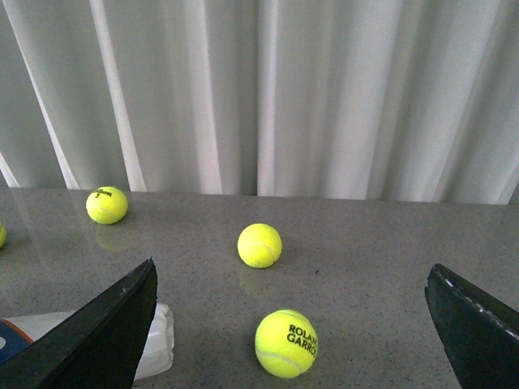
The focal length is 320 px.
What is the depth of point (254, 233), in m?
0.48
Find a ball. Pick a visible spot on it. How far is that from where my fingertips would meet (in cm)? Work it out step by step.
Where the fingertips would meet: pixel (285, 271), depth ≈ 10.0 cm
Ball: pixel (287, 344), depth ≈ 32.9 cm
Forward = object depth − fingertip depth = 32.9 − 10.0 = 22.9 cm
Right of the fingertips ≈ 2.0 cm
Down from the fingertips ≈ 12.7 cm
Total distance = √(forward² + right² + down²) = √(22.9² + 2.0² + 12.7²) = 26.3 cm
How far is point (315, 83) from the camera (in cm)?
60.4
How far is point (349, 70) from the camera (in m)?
0.57
